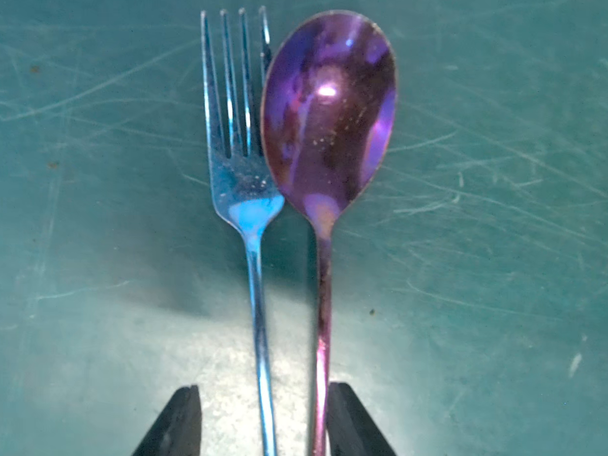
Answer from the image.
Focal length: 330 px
In my own camera frame, to point at the blue fork I have to go up.
The distance from the fingertips to the purple spoon is 7.7 cm.
Along the gripper's pointing direction, the blue fork lies ahead of the fingertips by 3.3 cm.
